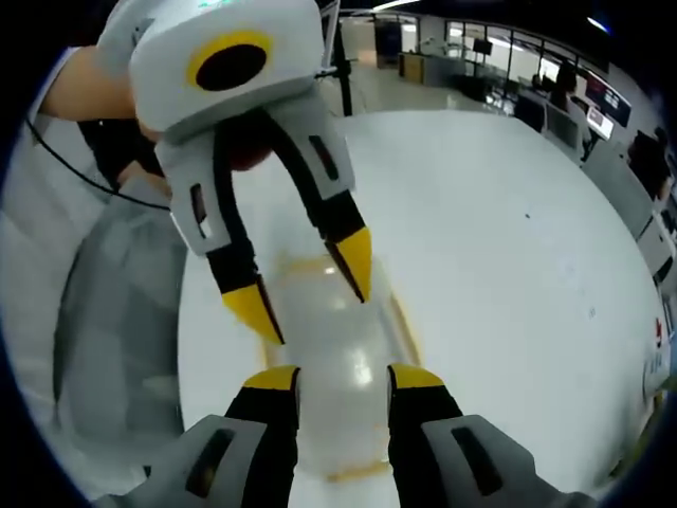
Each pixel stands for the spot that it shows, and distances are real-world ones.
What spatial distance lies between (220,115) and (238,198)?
13.64 inches

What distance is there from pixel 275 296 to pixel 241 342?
70 mm

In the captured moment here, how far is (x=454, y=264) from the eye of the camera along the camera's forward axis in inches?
10.16

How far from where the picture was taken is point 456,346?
0.20 m

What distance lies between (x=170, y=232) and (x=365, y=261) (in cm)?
38.7

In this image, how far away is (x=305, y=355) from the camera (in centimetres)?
21.8

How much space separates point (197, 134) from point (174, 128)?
1.8 cm

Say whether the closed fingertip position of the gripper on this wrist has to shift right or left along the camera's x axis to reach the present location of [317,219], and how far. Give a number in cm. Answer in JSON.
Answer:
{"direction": "left", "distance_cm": 2.4}

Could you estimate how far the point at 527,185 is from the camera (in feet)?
1.11

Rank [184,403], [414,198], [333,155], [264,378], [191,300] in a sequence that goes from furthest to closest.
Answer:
[414,198]
[191,300]
[184,403]
[333,155]
[264,378]

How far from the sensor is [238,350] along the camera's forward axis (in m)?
0.23

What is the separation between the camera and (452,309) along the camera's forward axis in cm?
22.6

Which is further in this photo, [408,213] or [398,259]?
[408,213]

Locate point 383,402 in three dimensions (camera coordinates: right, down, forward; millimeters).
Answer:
(40, 138, 182)

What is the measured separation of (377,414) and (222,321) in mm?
210

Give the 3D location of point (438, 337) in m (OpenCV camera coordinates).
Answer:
(0.102, 0.081, 0.212)

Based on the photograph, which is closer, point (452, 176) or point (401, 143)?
point (452, 176)

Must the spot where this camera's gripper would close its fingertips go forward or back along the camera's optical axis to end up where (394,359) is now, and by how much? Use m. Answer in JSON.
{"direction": "forward", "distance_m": 0.078}

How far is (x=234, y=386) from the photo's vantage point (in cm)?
20.1

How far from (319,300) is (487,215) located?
0.939 feet

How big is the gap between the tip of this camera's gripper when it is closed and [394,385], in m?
0.04

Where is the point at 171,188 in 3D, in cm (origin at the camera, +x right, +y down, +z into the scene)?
(-8.4, -3.5, 8.3)

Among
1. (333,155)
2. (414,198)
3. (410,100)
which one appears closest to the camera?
(333,155)

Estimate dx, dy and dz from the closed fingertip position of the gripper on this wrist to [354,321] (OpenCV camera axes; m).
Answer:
(0.003, 0.010, 0.106)

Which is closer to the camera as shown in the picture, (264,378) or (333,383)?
(264,378)

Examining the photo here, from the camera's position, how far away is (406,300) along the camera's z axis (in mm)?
241

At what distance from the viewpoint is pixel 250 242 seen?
0.362 feet
